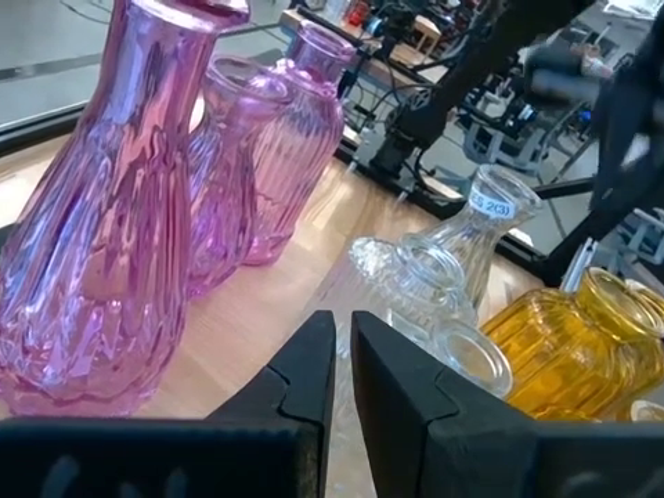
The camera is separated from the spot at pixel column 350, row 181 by 0.790 meters.
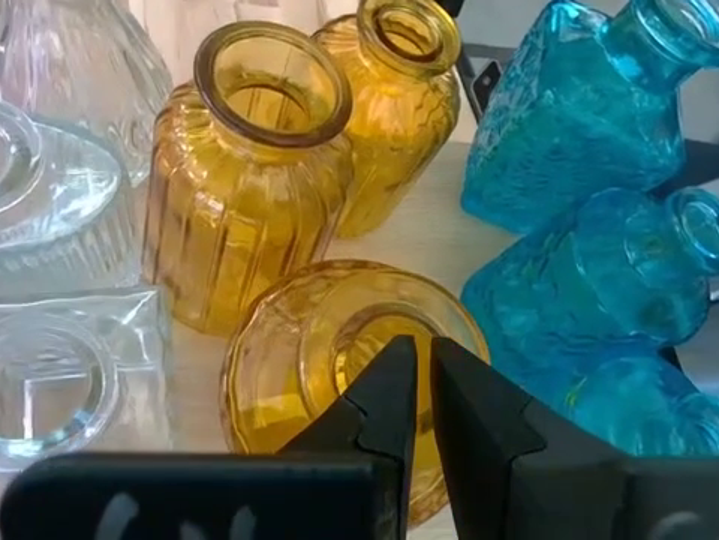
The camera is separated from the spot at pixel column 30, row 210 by 0.118 meters.
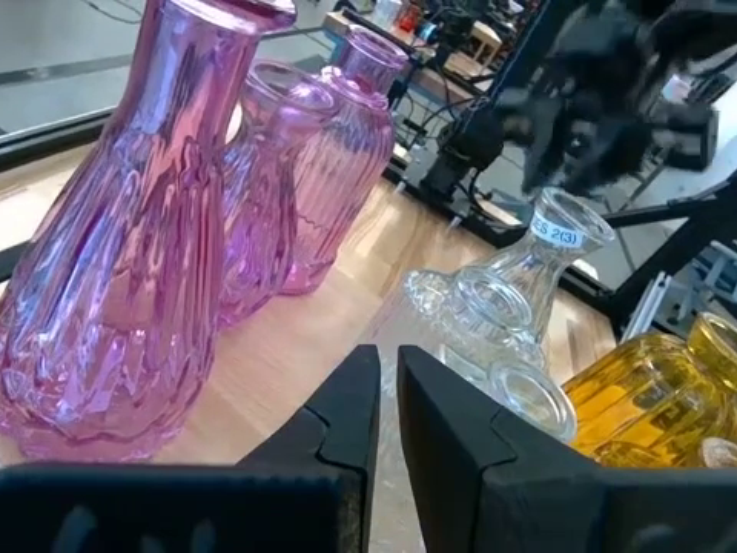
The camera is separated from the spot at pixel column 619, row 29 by 0.395 meters.
